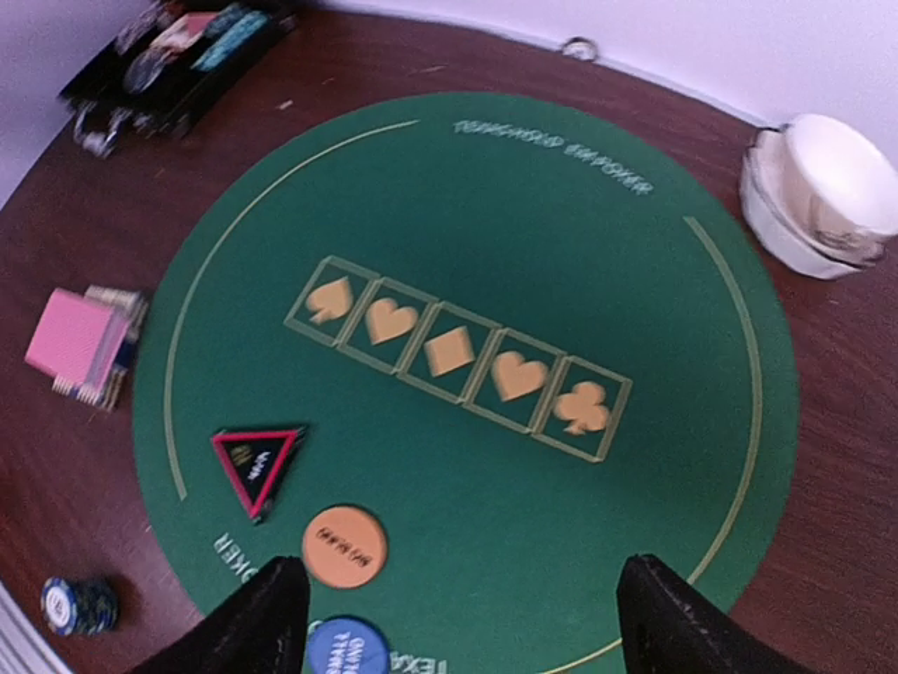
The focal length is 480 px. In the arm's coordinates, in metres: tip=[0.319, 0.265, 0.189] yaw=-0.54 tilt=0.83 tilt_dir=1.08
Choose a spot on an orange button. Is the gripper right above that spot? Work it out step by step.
Orange button: at (344, 541)
Where the gripper would land: (481, 554)
Offset right in the image ≈ -0.081 m
Offset up in the image ≈ 0.006 m
Image right, in the arm's axes = (cos(yaw), sin(yaw)) = (cos(-0.54), sin(-0.54)) = (0.858, -0.514)
Image up, in the arm's axes = (-sin(yaw), cos(yaw)) = (0.514, 0.858)
Move = offset right × image right + offset up × image up = -0.081 × (0.858, -0.514) + 0.006 × (0.514, 0.858) = (-0.066, 0.047) m
Goal = tip + move = (0.319, 0.265) + (-0.066, 0.047) = (0.253, 0.312) m
Length of the move = √((-0.066)² + 0.047²) = 0.081 m
Lined up (within 0.02 m)? 0.081 ≥ 0.02, so no
